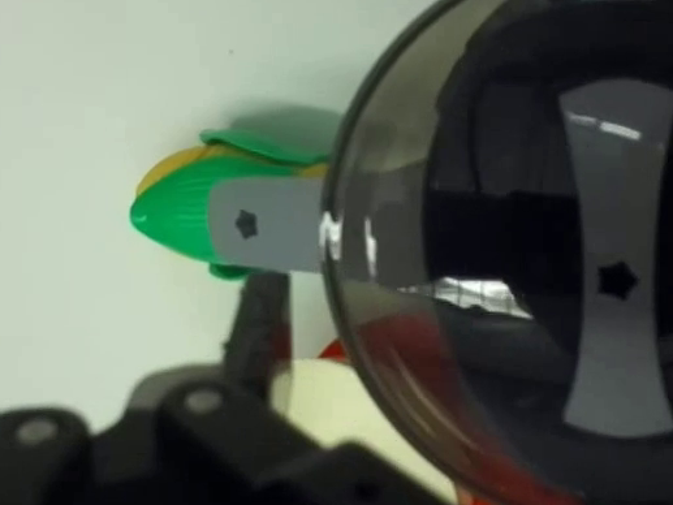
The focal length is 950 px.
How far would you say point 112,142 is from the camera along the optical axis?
1.208 feet

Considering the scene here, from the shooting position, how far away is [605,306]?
17.5 centimetres

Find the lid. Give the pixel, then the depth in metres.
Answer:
[486,441], 0.186 metres

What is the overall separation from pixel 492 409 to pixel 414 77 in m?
0.07

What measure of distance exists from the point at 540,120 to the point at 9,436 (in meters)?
0.11

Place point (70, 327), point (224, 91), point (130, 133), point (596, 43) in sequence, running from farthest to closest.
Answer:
point (70, 327), point (130, 133), point (224, 91), point (596, 43)

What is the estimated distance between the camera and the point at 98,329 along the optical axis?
15.46 inches

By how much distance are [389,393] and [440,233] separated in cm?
3.3

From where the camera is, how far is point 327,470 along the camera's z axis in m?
0.10

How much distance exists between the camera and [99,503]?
0.11 meters

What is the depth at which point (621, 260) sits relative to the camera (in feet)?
0.57

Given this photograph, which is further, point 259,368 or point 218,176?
point 218,176

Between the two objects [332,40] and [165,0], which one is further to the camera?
[165,0]

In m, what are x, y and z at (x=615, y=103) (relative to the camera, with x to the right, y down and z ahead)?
(0.050, -0.027, 0.167)

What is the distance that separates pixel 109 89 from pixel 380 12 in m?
0.12

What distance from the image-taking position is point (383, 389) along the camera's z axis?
191 millimetres

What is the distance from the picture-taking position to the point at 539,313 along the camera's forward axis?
0.18 m

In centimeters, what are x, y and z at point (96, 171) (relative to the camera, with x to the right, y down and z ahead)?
(-9.4, -3.2, 37.5)
